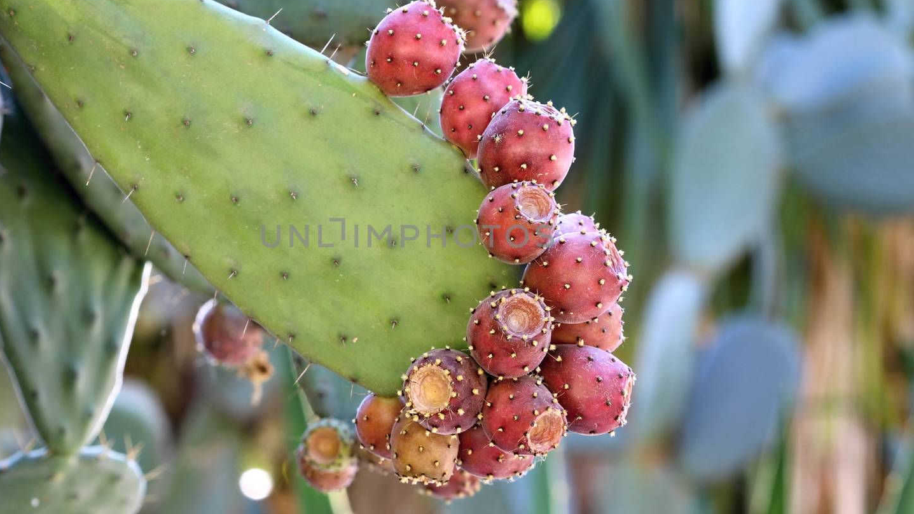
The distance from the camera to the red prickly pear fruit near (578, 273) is 0.81 meters.
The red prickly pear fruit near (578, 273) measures 0.05 meters across.
